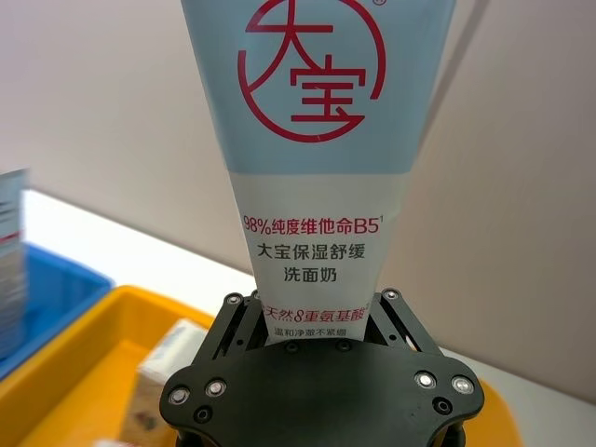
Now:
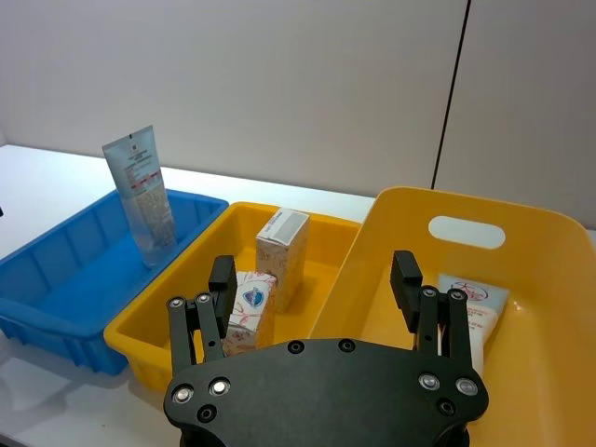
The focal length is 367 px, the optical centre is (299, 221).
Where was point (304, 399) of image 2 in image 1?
moved
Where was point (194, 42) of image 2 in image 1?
[124, 67]
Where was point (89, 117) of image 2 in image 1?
out of view
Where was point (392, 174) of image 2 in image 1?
hidden
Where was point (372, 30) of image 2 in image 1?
hidden
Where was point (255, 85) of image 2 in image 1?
[187, 137]
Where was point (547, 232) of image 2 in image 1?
hidden
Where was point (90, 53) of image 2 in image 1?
out of view
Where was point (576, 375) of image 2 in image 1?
out of view
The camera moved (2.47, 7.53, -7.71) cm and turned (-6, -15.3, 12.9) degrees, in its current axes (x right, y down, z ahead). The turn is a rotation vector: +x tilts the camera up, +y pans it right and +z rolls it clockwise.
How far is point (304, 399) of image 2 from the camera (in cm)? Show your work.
Same point in image 1: it moved, so can't triangulate
Depth ≈ 10.2 cm
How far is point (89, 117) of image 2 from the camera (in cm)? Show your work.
Same point in image 1: out of view, so can't triangulate
Depth ≈ 74.4 cm
